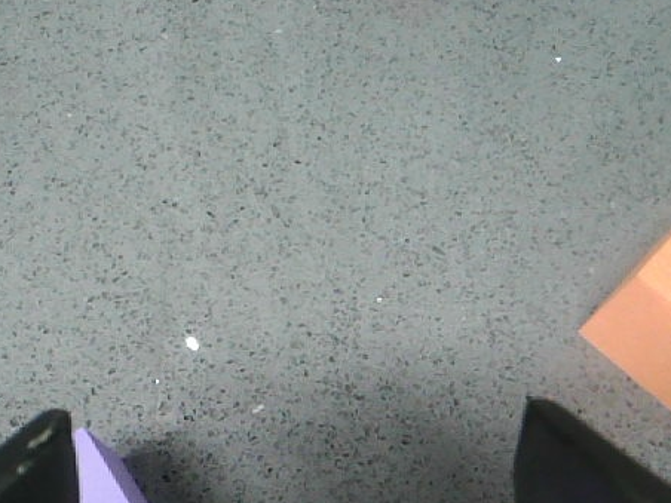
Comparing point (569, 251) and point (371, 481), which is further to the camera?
point (569, 251)

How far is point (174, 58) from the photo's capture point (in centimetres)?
37.3

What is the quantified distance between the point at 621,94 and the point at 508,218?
9.7 centimetres

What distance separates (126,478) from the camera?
0.258 metres

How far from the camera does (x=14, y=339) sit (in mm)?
304

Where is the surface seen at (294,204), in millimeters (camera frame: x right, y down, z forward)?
(-19, -22, 341)

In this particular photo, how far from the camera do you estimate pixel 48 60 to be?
1.205 ft

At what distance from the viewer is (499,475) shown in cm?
29.5

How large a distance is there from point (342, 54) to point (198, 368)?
0.592ft

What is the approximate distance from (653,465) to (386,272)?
132 millimetres

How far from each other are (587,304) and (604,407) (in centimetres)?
4.5

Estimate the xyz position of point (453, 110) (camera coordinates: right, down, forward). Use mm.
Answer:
(59, -70, 370)

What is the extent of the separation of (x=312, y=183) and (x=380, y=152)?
0.038 metres

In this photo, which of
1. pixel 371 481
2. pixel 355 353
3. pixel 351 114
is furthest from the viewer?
pixel 351 114

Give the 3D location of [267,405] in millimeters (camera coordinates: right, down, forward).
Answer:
(-28, 64, 300)

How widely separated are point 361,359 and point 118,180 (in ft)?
0.465

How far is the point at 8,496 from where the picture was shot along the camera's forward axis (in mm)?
87

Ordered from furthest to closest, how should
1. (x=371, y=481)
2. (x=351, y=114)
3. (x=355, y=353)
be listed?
(x=351, y=114) → (x=355, y=353) → (x=371, y=481)

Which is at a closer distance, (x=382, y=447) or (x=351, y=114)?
(x=382, y=447)

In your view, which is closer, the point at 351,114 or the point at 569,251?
the point at 569,251

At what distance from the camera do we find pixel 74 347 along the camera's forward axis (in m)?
0.305

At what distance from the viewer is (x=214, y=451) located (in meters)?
0.291

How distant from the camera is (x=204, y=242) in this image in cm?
33.0
